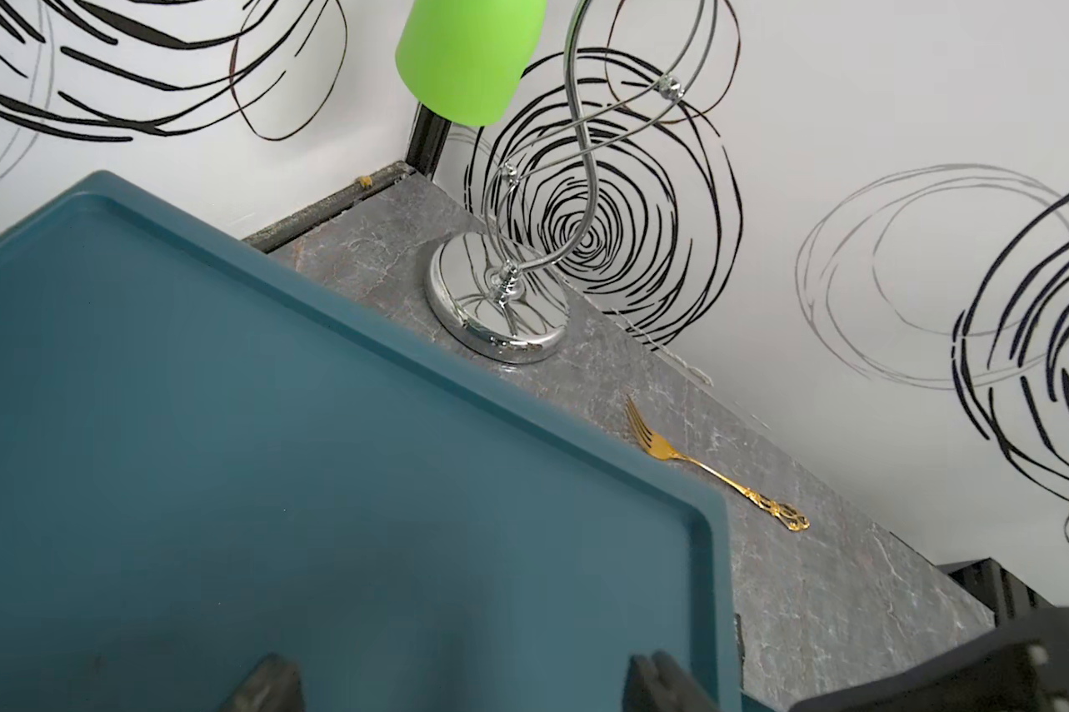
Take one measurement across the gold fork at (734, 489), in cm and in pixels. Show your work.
Physical size ≈ 17.4 cm
Edge pixels: (629, 418), (795, 530)
Size in the image = √((795 − 629)² + (530 − 418)²) = 200 px
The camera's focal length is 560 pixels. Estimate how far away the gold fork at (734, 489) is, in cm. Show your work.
Depth = focal length × physical size ÷ size in the image = 560 × 17.4 ÷ 200 = 48.7 cm
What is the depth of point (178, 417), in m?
0.129
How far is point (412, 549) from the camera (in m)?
0.127
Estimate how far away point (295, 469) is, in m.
0.130
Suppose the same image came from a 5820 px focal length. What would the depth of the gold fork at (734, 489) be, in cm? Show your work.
Depth = focal length × physical size ÷ size in the image = 5820 × 17.4 ÷ 200 = 506.3 cm
